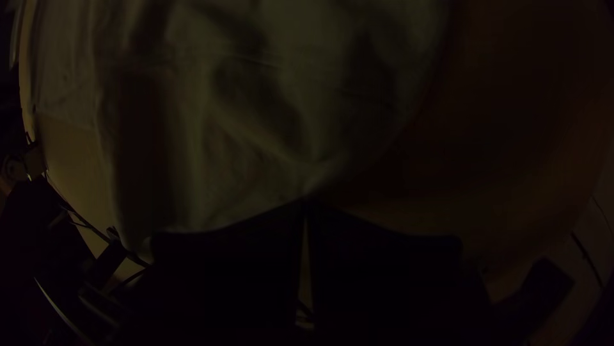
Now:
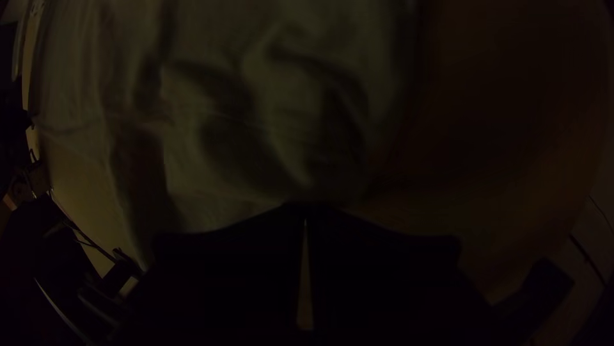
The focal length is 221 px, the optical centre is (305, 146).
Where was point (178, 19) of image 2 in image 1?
out of view
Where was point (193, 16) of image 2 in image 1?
out of view
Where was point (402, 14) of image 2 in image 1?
out of view
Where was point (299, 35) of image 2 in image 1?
out of view
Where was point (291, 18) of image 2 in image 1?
out of view
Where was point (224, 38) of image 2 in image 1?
out of view
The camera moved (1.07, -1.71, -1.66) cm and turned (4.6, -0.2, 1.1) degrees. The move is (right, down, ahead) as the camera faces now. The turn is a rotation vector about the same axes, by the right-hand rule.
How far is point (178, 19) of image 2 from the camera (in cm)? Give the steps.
Same point in image 1: out of view, so can't triangulate
Depth by eye: about 7.7 cm
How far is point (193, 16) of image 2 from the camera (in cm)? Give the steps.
Same point in image 1: out of view, so can't triangulate
Depth by eye: about 7.6 cm
